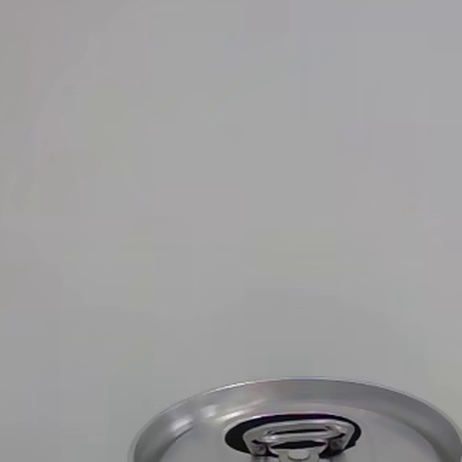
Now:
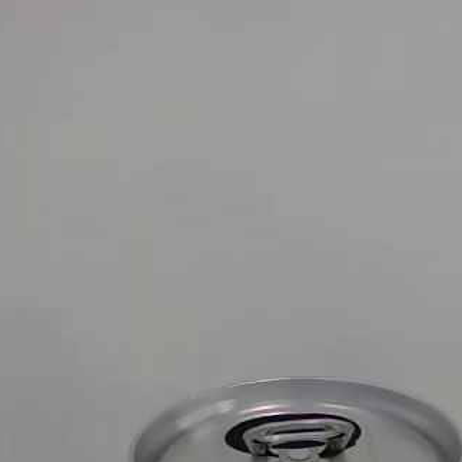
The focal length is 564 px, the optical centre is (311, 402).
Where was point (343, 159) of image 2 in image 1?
[322, 273]
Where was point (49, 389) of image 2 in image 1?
[161, 371]
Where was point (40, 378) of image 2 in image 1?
[159, 364]
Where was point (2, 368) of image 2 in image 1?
[142, 355]
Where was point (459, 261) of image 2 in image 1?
[372, 333]
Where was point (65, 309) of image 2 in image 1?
[179, 329]
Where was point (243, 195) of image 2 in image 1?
[273, 284]
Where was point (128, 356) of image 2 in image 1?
[203, 359]
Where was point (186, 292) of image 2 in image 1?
[238, 329]
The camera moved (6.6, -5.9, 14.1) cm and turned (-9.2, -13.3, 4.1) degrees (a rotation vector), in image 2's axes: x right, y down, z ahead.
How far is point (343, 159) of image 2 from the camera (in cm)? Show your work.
Same point in image 1: (322, 273)
Lens distortion: small
Corrected for the turn = (322, 273) rotated by (9.2, 13.3, -4.1) degrees = (447, 162)
Shift in x = 447 − 343 = 104 px
Pixels from centre = 447 − 311 = 136 px
Depth = (focal length × move right − pixels from centre × move ahead) / shift = (564 × 6.6 − 136 × 14.1) / 104 = (3722.4 − 1917.6) / 104 = 1804.8 / 104 = 17.4 cm
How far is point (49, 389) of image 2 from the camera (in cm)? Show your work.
Same point in image 1: (161, 371)
Lens distortion: small
Corrected for the turn = (161, 371) rotated by (9.2, 13.3, -4.1) degrees = (289, 287)
Shift in x = 289 − 49 = 240 px
Pixels from centre = 289 − 311 = -22 px
Depth = (focal length × move right − pixels from centre × move ahead) / shift = (564 × 6.6 − (-22) × 14.1) / 240 = (3722.4 − (-310.2)) / 240 = 4032.6 / 240 = 16.8 cm
